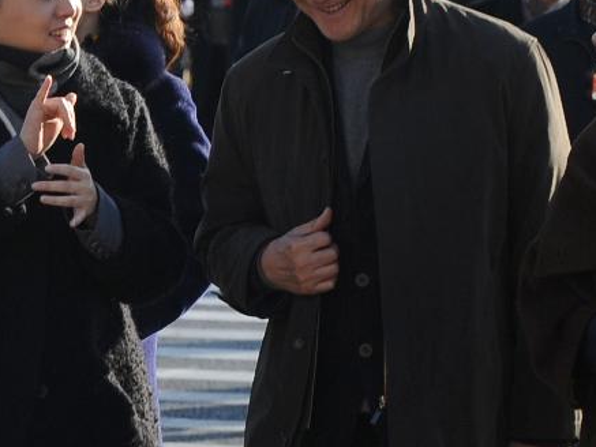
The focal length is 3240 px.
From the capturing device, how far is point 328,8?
19.9 feet

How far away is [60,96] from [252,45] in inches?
395

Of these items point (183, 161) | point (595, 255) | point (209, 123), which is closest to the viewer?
point (595, 255)

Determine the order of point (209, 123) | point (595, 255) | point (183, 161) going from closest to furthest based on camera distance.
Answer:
1. point (595, 255)
2. point (183, 161)
3. point (209, 123)

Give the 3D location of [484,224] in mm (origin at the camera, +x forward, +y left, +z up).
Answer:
(6047, -349, -1)

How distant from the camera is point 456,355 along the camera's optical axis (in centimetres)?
602

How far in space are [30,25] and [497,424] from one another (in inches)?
49.0

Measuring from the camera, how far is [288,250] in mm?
6025

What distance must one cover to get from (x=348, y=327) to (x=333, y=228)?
0.19 metres

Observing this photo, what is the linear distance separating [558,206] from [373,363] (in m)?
0.48

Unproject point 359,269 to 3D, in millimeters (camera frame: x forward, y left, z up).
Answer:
(6123, -116, -86)

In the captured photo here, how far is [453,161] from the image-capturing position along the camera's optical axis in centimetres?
604

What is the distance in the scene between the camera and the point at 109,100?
658 cm

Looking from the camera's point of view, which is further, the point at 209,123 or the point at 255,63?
the point at 209,123

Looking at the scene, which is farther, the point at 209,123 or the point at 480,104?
the point at 209,123

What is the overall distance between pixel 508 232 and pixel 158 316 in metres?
1.50

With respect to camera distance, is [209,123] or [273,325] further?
[209,123]

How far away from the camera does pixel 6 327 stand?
6.33 metres

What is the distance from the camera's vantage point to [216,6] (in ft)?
84.8

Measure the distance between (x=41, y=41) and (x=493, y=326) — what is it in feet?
3.66

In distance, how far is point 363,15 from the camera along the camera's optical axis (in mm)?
6119

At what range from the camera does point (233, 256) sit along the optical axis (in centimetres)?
622

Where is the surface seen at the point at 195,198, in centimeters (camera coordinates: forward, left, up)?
(737, 23, 6)
